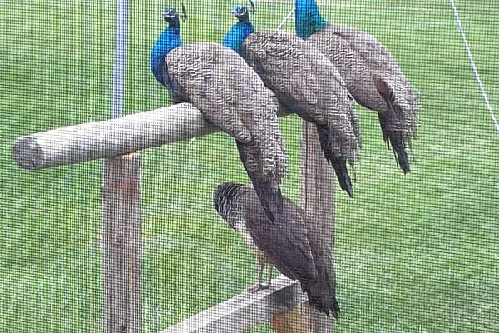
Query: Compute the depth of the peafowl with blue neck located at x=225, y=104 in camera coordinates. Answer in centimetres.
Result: about 435.2 cm
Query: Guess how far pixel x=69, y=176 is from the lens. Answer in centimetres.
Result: about 483.5 cm
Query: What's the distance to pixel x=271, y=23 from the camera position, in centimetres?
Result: about 479.0 cm
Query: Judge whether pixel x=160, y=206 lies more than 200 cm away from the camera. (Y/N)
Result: Y
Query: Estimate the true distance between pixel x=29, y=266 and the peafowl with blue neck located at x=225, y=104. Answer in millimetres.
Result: about 1074 mm
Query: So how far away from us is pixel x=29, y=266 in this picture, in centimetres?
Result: about 493.4 cm
